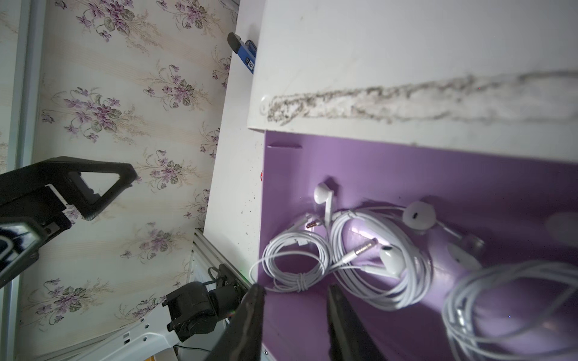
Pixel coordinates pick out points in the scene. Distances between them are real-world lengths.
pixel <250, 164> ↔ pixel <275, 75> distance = 41.6 centimetres
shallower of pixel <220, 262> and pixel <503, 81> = pixel <503, 81>
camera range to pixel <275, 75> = 10.5 centimetres
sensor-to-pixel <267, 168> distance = 15.2 centimetres
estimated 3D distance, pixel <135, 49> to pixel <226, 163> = 35.0 centimetres
